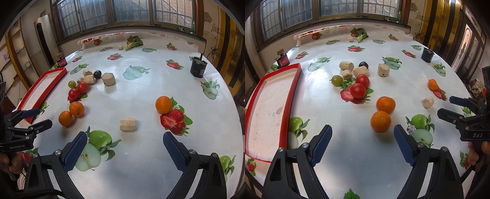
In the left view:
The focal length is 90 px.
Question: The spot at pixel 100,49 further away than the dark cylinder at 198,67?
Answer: yes

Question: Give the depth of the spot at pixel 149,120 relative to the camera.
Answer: 7.2 inches

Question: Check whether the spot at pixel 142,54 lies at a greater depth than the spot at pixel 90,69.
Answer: yes

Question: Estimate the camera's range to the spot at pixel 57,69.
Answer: 14.5 inches

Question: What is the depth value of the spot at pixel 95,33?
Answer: 45.8 inches

